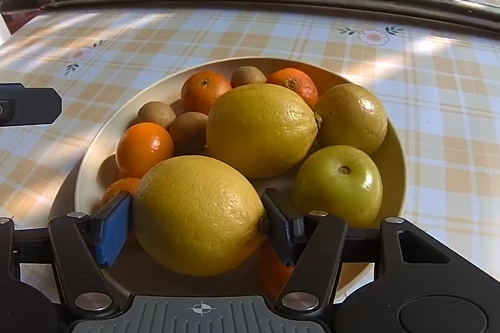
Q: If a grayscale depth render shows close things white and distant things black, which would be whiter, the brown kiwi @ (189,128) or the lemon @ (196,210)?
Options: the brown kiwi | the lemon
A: the lemon
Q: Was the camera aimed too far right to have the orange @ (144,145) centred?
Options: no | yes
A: yes
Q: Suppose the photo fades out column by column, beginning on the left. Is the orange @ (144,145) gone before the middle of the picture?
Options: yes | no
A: yes
